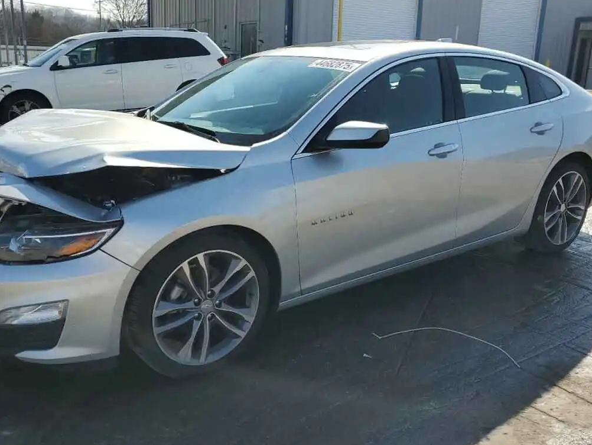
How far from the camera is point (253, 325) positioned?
3.08 meters

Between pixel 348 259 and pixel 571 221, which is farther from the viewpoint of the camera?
pixel 571 221

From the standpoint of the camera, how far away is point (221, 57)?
460 inches

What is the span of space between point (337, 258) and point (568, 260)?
253cm

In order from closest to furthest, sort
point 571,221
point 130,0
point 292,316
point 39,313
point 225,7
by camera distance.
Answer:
point 39,313, point 292,316, point 571,221, point 225,7, point 130,0

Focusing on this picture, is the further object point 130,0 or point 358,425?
point 130,0

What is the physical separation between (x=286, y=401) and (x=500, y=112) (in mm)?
2514

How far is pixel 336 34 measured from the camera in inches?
708

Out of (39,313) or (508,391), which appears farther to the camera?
(508,391)

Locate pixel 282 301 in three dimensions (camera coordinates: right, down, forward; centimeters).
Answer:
(-7, 43, 319)

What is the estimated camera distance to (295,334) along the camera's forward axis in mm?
3488

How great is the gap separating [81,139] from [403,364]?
2.06 m

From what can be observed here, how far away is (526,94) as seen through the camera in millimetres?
4381

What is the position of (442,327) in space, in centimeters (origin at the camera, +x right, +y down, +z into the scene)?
(89, 64, 364)

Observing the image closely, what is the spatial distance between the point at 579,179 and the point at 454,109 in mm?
1568

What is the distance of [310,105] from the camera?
327cm

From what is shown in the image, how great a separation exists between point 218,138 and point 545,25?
23255 mm

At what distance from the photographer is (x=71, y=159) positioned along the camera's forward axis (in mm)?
2669

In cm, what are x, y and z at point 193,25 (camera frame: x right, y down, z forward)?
(-422, -810, 2415)

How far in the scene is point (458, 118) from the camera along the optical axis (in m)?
3.84

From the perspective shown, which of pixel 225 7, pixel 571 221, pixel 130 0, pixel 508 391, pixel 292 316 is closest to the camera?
pixel 508 391

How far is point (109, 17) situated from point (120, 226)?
233 feet

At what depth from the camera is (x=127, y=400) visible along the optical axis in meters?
2.79
